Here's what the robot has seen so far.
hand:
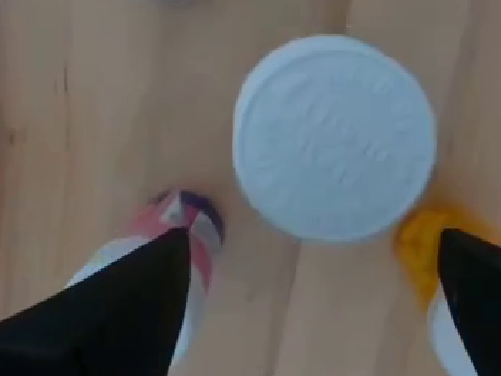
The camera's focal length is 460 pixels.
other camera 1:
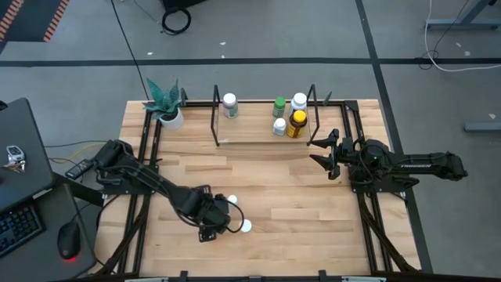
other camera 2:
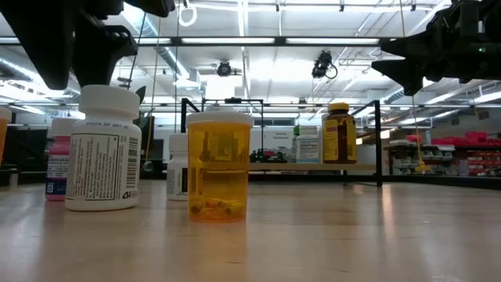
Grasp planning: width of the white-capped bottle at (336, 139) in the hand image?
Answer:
0.047 m or so.
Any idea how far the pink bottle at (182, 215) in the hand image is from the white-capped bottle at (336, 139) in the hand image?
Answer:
approx 0.089 m
